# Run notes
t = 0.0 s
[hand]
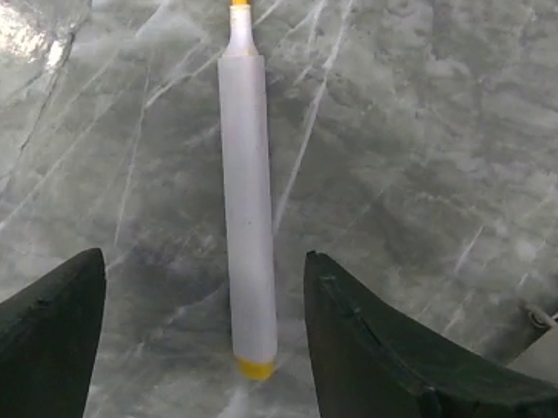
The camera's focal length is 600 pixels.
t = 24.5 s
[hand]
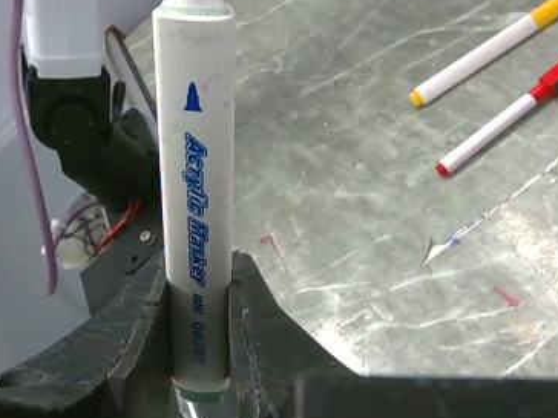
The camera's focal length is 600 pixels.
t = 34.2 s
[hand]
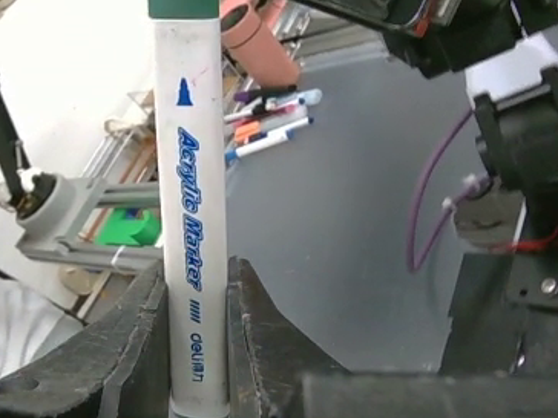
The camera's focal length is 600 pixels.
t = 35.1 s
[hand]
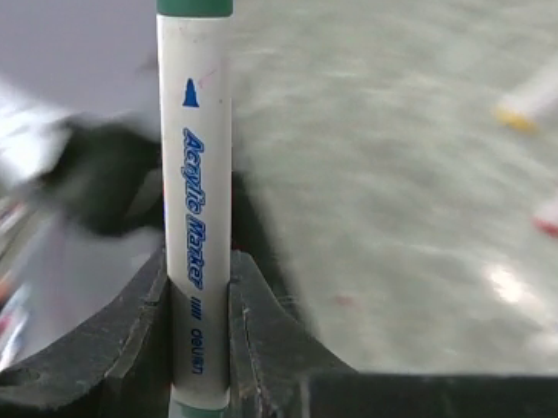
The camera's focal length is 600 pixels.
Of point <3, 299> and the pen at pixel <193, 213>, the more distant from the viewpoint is point <3, 299>.
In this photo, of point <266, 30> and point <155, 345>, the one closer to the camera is point <155, 345>.
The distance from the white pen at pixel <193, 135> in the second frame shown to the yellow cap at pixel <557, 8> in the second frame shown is 381 mm.
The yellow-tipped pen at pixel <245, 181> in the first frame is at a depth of 172 mm.
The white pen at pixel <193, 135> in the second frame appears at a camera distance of 103 mm.
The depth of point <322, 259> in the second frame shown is 412 mm.
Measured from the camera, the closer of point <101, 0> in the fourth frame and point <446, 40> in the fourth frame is point <446, 40> in the fourth frame.
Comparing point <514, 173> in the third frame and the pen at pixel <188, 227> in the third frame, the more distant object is point <514, 173> in the third frame.
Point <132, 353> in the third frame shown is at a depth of 84 mm.
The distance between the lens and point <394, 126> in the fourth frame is 404 mm.
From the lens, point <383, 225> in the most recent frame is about 383 mm away.
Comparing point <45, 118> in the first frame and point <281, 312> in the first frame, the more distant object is point <281, 312> in the first frame.
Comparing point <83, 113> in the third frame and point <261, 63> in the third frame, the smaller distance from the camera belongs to point <261, 63> in the third frame.
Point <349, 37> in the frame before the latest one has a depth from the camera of 906 mm.
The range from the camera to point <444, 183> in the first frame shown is 192 mm.
